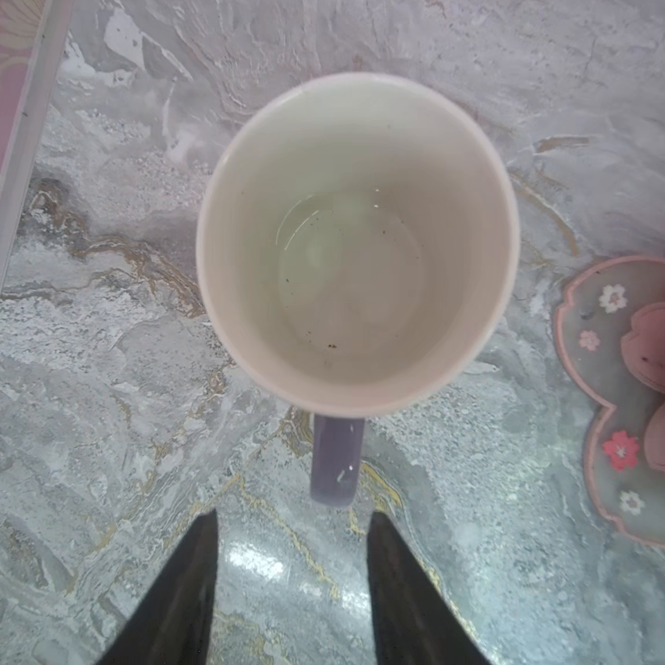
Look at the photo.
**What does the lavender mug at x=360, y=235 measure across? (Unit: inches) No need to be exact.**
Close to 3 in.

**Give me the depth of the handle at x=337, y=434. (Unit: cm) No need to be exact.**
The handle at x=337, y=434 sits about 12 cm away.

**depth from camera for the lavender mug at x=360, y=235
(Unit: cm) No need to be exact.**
Maybe 20 cm.

